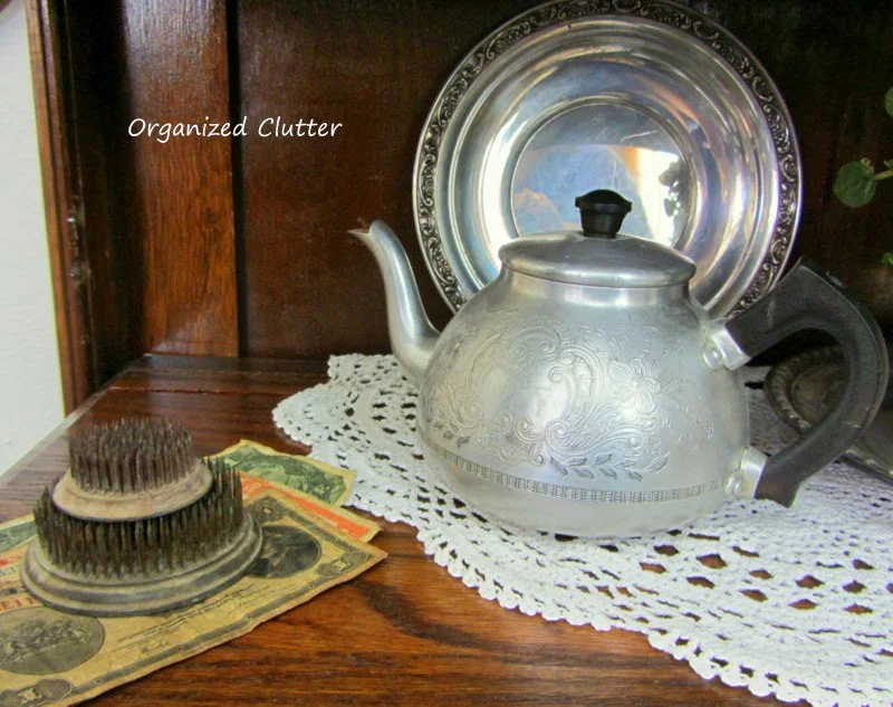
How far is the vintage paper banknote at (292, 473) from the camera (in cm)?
57.0
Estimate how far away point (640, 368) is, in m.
0.46
